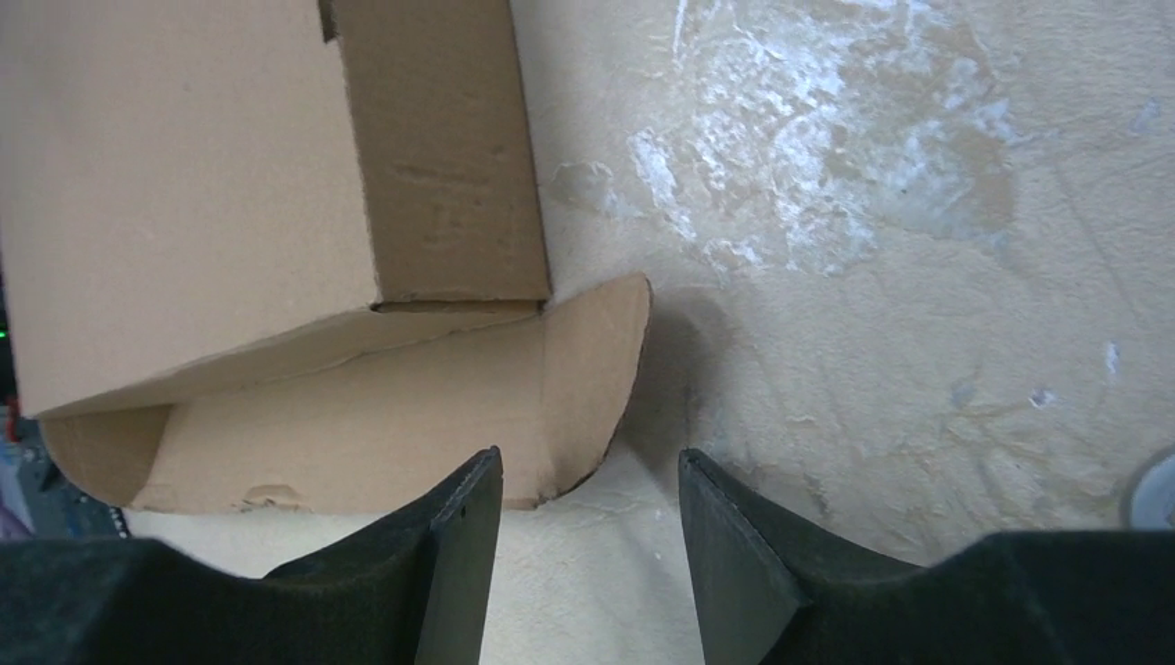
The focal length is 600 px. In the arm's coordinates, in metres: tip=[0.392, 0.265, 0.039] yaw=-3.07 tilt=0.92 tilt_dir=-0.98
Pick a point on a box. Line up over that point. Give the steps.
Box: at (270, 222)
Spot straight below the gripper: (597, 445)
Gap right in the image ≈ -0.071 m
Gap up in the image ≈ 0.056 m
Image right, in the arm's axes = (cos(yaw), sin(yaw)) = (cos(-3.07), sin(-3.07)) = (-0.997, -0.072)
Image up, in the arm's axes = (-sin(yaw), cos(yaw)) = (0.072, -0.997)
Move = gap right · image right + gap up · image up = -0.071 · (-0.997, -0.072) + 0.056 · (0.072, -0.997) = (0.075, -0.051) m
New position = tip + move = (0.392, 0.265) + (0.075, -0.051) = (0.467, 0.214) m
Length of the move = √(0.075² + (-0.051)²) = 0.091 m
Lined up before moving (within 0.02 m)? 0.091 ≥ 0.02, so no
